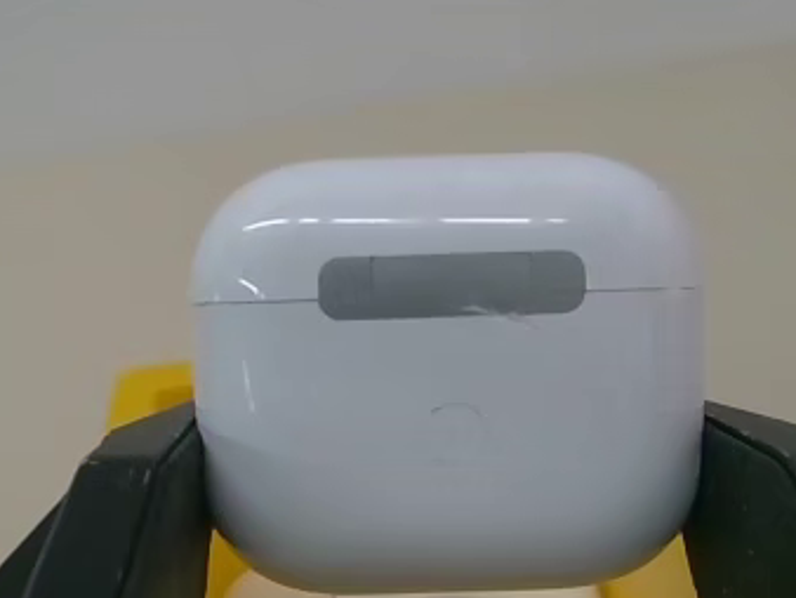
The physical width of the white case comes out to 4.8 cm.
